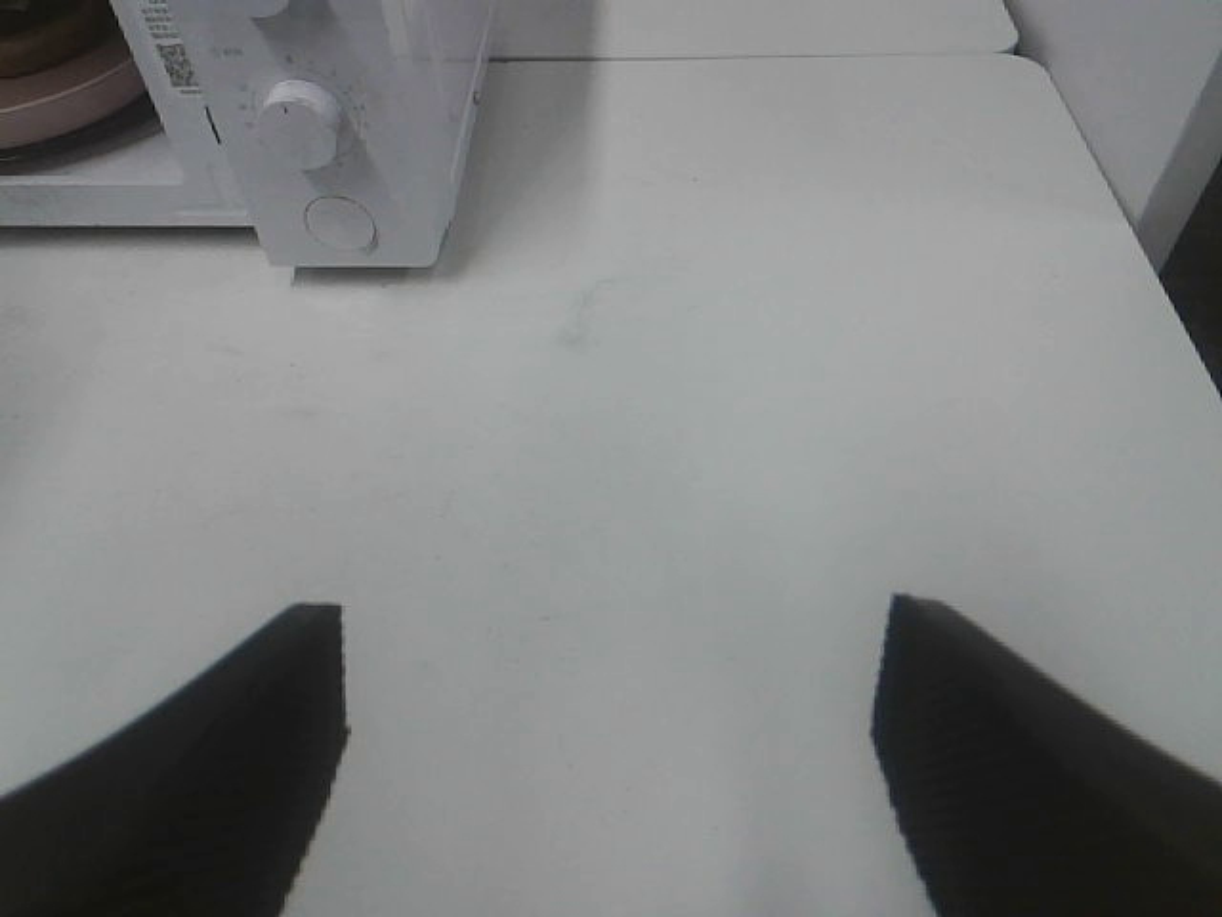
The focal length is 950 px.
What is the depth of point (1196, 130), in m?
0.53
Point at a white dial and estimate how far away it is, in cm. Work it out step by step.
Location: (298, 123)
Edges: (285, 159), (321, 87)
Span in the image = sqrt((321 - 285)^2 + (159 - 87)^2) = 80 px
True span ≈ 3.8 cm
Depth = focal length * true span / span in the image = 950 * 3.8 / 80 = 45.1 cm
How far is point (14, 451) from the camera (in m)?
0.47
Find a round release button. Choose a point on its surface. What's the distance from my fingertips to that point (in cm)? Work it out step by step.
Where the fingertips would meet: pixel (612, 669), depth ≈ 12.0 cm
Round release button: pixel (340, 224), depth ≈ 50.1 cm
Forward = object depth - fingertip depth = 50.1 - 12.0 = 38.1 cm
Right of the fingertips ≈ -14.2 cm
Down from the fingertips ≈ -13.4 cm
Straight-line distance = sqrt(forward^2 + right^2 + down^2) = sqrt(38.1^2 + (-14.2)^2 + (-13.4)^2) = 42.8 cm
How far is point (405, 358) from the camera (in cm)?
50.2
